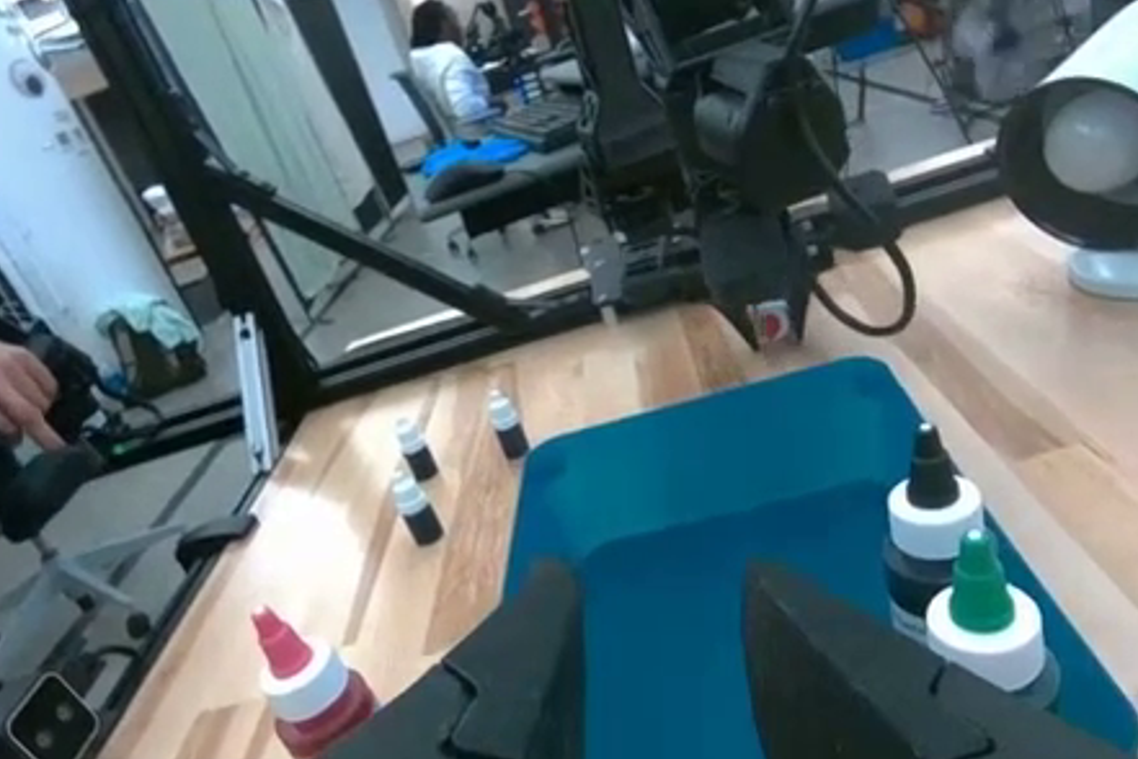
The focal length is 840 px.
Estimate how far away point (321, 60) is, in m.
4.952
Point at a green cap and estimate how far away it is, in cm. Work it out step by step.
Pixel: (979, 602)
Edges: (981, 530), (981, 631)
Size in pixels = 631 - 530 = 101 px
Actual size: about 2.6 cm
Depth = focal length * actual size / size in pixels = 840 * 2.6 / 101 = 21.6 cm
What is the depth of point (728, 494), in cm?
45.2
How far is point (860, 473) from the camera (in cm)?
44.1
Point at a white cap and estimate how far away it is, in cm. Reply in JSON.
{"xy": [1002, 657], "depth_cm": 20.4}
